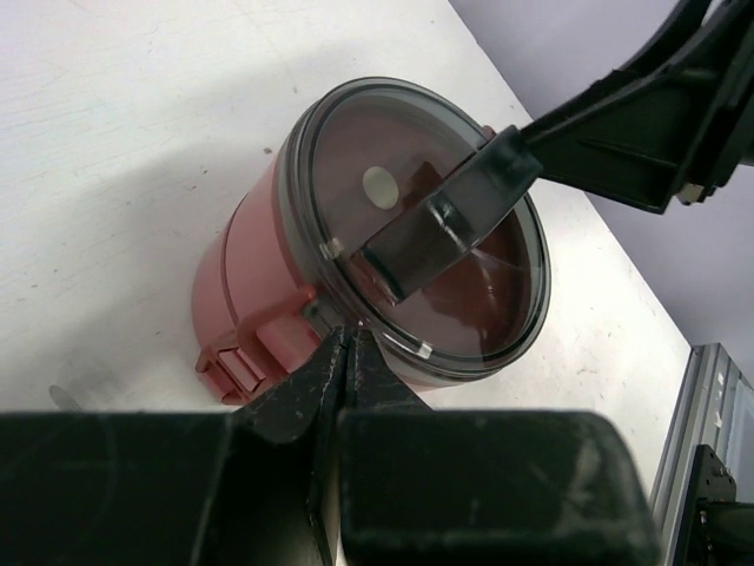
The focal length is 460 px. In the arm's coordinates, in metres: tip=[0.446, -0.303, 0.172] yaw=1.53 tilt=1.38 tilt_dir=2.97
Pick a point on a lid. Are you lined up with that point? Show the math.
Lid: at (441, 256)
Going straight down, the gripper lands at: (214, 416)
Gap right in the picture: about 0.029 m
Gap up in the picture: about 0.034 m
Picture right, in the arm's axes = (cos(yaw), sin(yaw)) = (cos(1.53), sin(1.53)) = (0.041, 0.999)
Picture up, in the arm's axes = (-sin(yaw), cos(yaw)) = (-0.999, 0.041)
Move = gap right * picture right + gap up * picture up = 0.029 * (0.041, 0.999) + 0.034 * (-0.999, 0.041) = (-0.033, 0.030) m
Target = tip + move = (0.446, -0.303) + (-0.033, 0.030) = (0.413, -0.273) m
Distance to move = sqrt((-0.033)^2 + 0.030^2) = 0.045 m
Lined up (within 0.02 m)? 0.045 >= 0.02, so no
